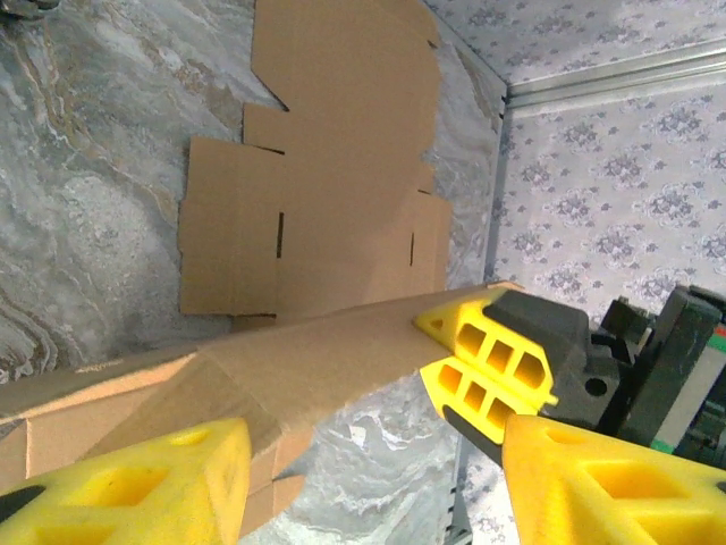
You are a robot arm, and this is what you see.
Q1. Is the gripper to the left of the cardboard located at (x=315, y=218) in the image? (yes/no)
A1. No.

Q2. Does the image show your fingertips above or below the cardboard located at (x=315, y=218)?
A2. Below.

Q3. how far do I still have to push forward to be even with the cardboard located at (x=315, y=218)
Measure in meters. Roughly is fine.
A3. 0.34 m.

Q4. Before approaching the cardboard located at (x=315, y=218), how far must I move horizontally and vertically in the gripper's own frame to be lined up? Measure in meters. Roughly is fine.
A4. 0.06 m to the left; 0.07 m down.

